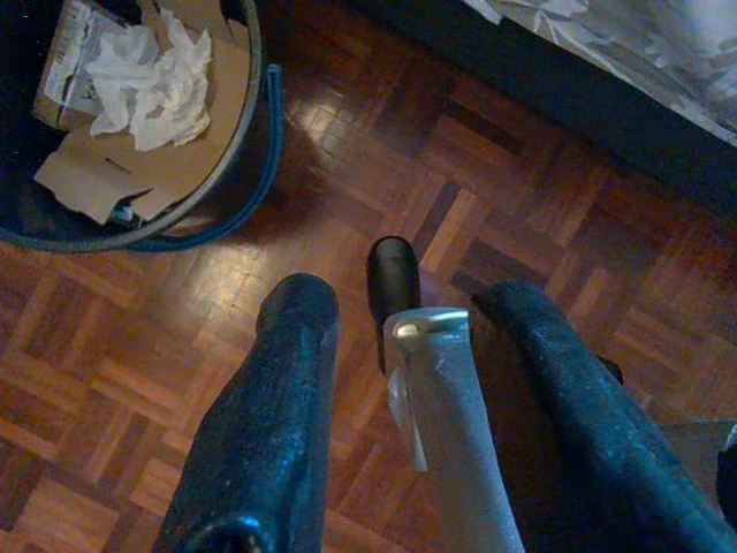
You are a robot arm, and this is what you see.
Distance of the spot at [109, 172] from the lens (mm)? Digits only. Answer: 451
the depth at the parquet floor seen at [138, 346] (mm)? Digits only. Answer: 647
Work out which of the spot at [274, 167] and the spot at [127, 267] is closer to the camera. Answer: spot at [274, 167]
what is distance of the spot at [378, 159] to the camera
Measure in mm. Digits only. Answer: 641
